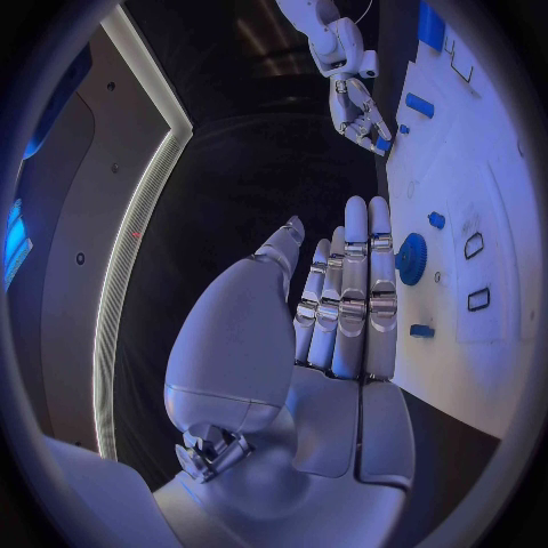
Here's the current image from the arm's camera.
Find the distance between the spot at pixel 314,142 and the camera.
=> 79.3 centimetres.
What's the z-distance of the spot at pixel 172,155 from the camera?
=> 93.7 centimetres.
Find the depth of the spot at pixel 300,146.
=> 80.3 centimetres.
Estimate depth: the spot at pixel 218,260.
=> 77.0 centimetres.
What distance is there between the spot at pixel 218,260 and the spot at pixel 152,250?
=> 56.7 centimetres.
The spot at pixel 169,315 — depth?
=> 76.0 centimetres.
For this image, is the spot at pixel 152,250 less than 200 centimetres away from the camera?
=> Yes.
